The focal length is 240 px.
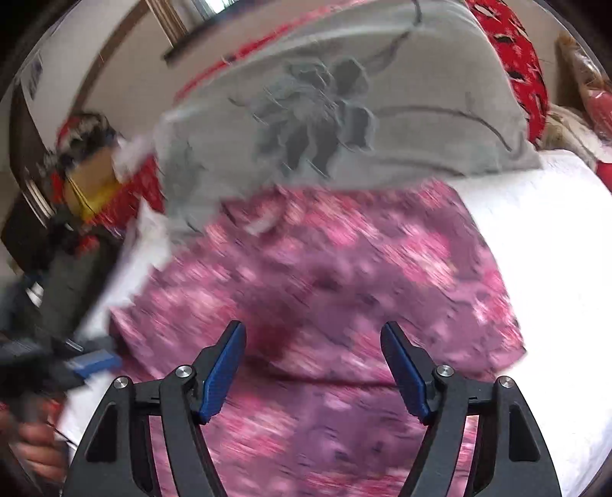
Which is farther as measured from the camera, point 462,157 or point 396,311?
point 462,157

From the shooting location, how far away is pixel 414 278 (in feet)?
0.533

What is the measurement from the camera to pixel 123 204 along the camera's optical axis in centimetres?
62.6

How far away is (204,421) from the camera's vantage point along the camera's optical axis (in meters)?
0.056

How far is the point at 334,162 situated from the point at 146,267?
0.444 meters

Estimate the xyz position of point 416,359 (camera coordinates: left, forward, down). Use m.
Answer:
(-0.041, 0.080, 0.038)

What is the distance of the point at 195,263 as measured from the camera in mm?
261

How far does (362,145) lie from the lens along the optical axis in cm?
24.3

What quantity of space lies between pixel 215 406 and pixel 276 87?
0.331 meters

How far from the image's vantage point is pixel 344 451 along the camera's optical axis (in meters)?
0.107

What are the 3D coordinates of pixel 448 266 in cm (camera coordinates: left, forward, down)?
(-10.5, 15.9, 0.3)

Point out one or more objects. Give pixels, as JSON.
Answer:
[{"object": "white sheet", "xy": [543, 237]}]

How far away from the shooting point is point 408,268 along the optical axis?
0.552 feet

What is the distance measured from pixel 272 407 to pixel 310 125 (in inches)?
11.41

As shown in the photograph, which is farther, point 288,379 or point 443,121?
point 443,121

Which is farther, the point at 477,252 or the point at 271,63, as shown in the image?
the point at 271,63

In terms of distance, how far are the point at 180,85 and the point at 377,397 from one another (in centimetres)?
89.7

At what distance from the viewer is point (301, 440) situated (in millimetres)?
119
